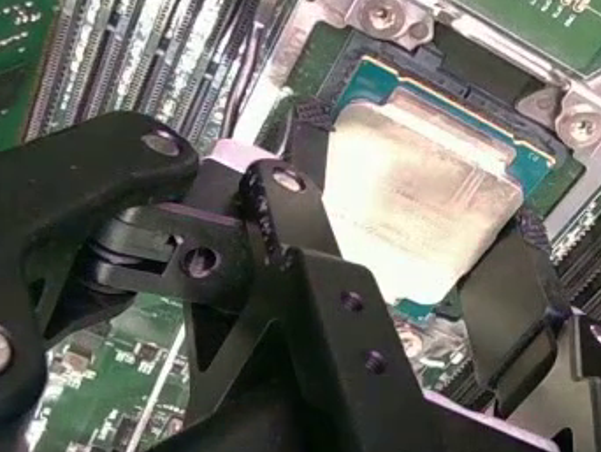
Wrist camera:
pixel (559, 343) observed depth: 116 millimeters.
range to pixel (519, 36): 133 millimeters.
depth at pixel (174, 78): 146 millimeters.
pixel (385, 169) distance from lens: 139 millimeters.
